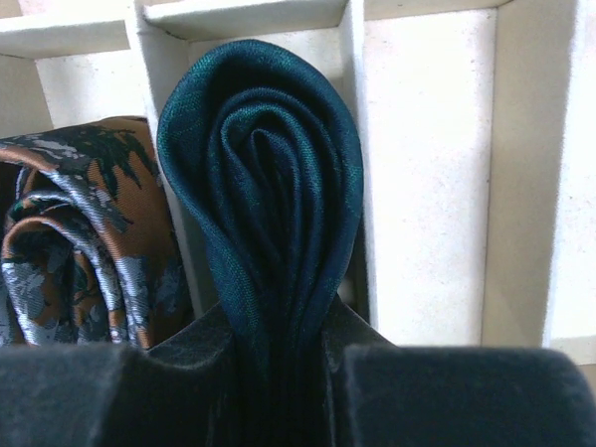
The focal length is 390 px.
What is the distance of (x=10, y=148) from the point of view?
0.086m

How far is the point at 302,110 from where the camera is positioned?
0.293 feet

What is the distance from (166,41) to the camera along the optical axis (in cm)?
11.6

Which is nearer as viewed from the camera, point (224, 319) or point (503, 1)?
point (224, 319)

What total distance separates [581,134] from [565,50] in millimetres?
60

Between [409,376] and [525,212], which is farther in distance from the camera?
[525,212]

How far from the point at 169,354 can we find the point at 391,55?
129 mm

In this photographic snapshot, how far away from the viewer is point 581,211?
162mm

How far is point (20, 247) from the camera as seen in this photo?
104mm

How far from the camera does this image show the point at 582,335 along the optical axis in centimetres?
17.9

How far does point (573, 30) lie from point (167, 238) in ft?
0.416

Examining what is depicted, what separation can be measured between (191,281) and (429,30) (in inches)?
4.84

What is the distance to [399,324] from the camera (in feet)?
0.589

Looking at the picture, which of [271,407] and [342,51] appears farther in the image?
[342,51]

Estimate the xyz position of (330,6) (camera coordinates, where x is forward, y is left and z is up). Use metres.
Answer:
(0.111, -0.009, 0.062)

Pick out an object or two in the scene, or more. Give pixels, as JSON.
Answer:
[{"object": "rolled brown-and-grey patterned tie", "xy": [78, 231]}]

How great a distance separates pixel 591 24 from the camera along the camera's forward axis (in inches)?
5.53

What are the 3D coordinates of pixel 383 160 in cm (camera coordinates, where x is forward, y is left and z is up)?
(15.7, -3.5, 2.6)
